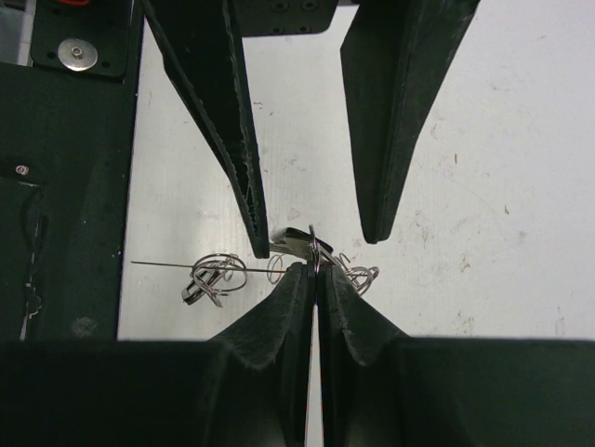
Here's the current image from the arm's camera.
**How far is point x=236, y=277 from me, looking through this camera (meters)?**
About 0.369 m from the camera.

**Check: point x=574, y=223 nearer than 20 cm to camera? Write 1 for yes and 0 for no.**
0

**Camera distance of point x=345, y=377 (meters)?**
Somewhere near 0.071 m.

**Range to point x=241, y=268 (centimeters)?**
Somewhere near 36.8 cm.

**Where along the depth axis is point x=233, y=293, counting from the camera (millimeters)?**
Estimated at 366 mm.

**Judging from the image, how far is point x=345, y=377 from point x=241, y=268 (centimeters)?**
Best guess: 30.3 cm.

